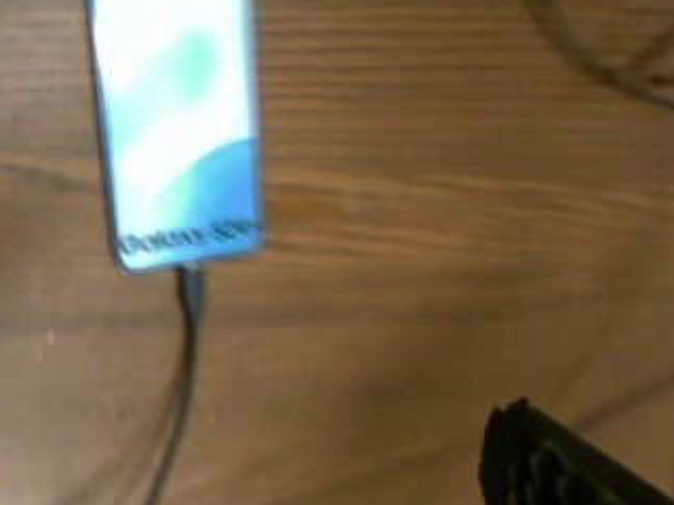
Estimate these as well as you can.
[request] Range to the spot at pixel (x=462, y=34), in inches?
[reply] about 15.5 inches
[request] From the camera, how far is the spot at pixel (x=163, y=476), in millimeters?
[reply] about 350 millimeters
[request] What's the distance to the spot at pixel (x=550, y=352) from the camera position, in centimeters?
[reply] about 49.0 centimeters
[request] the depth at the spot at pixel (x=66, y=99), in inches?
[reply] about 11.2 inches
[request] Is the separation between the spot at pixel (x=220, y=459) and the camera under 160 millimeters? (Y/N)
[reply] N
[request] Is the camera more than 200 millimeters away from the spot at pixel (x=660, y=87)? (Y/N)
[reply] Y
